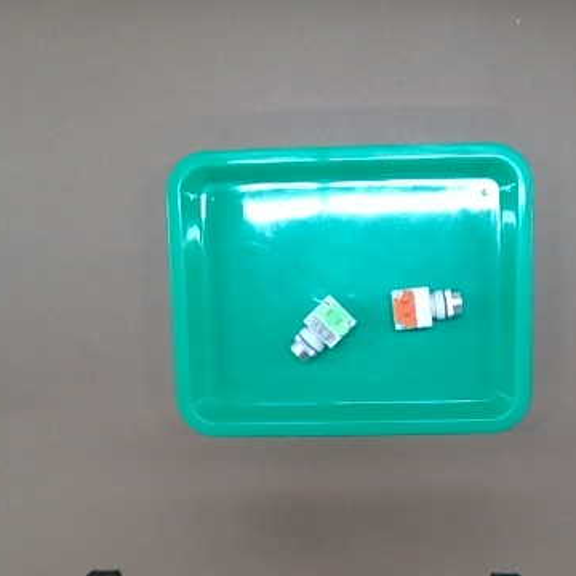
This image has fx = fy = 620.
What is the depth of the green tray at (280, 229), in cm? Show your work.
Actual size ≈ 32.9 cm
Opposite edges: (173, 294), (531, 287)
Apparent size = sqrt((531 - 173)^2 + (294 - 287)^2) = 358 px
Depth = focal length * actual size / apparent size = 620 * 32.9 / 358 = 57.0 cm
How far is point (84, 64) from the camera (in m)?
0.58
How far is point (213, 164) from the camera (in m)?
0.56
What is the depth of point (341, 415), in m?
0.59
